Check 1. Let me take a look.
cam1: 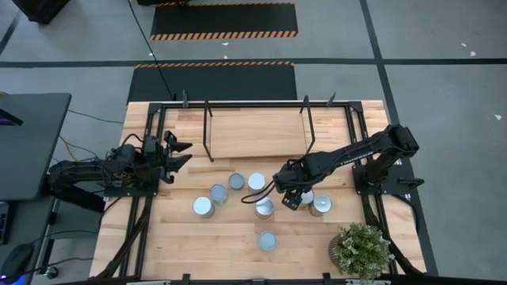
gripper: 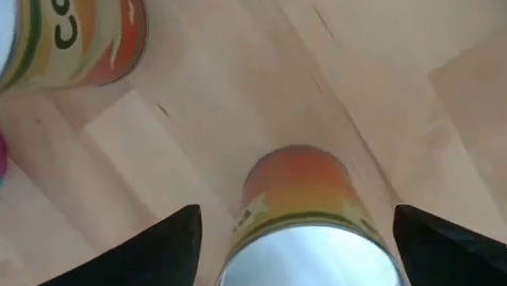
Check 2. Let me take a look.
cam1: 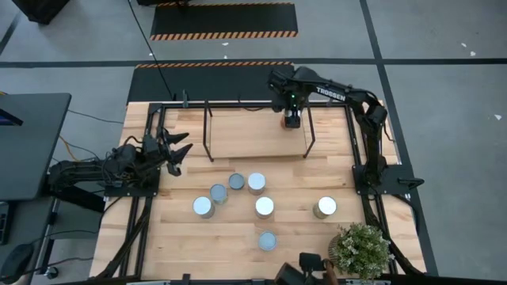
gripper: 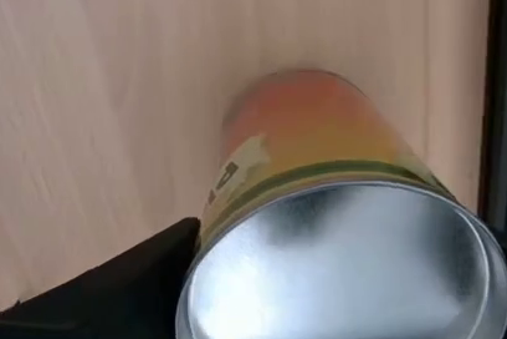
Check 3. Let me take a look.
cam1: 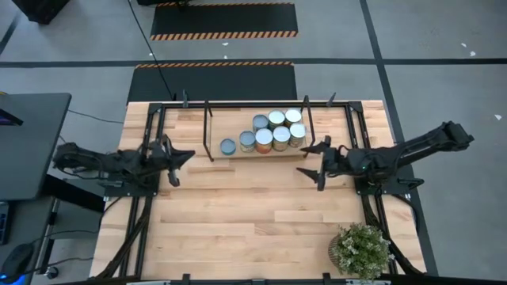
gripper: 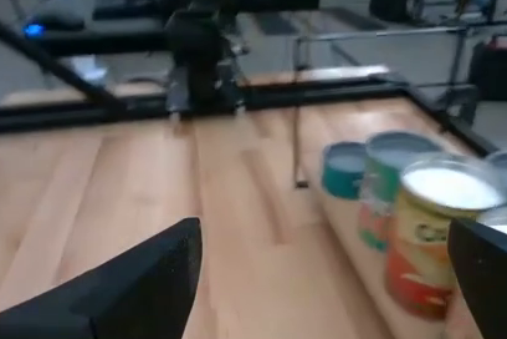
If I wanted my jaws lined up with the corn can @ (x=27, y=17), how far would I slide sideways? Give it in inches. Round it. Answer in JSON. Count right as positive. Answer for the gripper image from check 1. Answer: {"right_in": -3}
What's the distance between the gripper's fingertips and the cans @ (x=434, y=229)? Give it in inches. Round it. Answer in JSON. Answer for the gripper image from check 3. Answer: {"estimate_in": 6}
